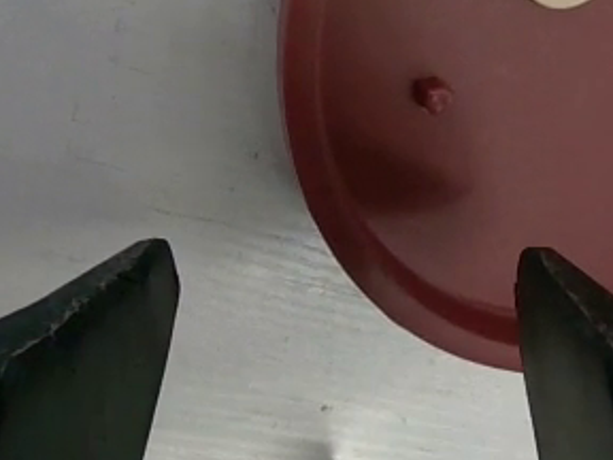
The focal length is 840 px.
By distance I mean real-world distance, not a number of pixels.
range the spot at [181, 196] to the spot at [294, 388]: 0.05 m.
depth reading for the spot at [216, 167]: 0.16 m.
more remote of the spot at [479, 431] and the spot at [181, 196]: The spot at [479, 431].
farther target (the spot at [171, 218], the spot at [305, 24]): The spot at [171, 218].
camera range to the spot at [518, 241]: 0.17 m.
the spot at [294, 388] distance from viewpoint: 0.19 m.
